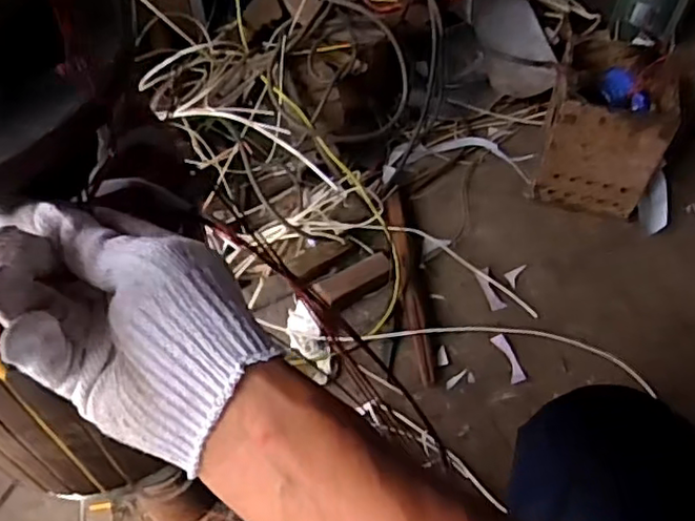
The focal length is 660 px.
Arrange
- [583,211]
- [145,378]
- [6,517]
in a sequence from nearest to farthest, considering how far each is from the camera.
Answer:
1. [145,378]
2. [6,517]
3. [583,211]

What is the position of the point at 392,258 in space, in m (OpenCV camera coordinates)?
(0.077, -0.001, 1.129)

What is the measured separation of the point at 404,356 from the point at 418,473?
77.0 cm

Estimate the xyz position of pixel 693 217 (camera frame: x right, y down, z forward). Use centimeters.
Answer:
(64.4, -7.7, 122.7)

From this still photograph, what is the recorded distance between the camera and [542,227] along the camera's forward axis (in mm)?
1264

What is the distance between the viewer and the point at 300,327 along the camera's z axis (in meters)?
1.08

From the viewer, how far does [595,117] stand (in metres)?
1.08

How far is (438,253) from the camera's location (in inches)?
46.54

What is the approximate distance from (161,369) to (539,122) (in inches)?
48.27

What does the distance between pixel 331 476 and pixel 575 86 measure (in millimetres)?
934

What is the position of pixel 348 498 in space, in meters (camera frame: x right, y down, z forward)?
(0.001, 0.102, 0.279)

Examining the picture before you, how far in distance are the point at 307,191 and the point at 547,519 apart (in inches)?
32.54

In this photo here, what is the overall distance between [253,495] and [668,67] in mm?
1141

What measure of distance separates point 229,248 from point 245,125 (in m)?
0.22

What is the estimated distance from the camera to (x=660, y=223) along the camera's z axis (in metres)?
1.23

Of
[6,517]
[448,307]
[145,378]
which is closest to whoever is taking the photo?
[145,378]

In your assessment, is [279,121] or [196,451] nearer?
[196,451]

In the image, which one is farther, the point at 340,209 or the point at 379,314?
the point at 340,209

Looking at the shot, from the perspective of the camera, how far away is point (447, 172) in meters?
1.32

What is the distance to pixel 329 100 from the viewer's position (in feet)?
3.82

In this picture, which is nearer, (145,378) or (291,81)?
(145,378)

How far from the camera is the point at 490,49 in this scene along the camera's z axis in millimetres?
1386

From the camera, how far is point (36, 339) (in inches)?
10.78
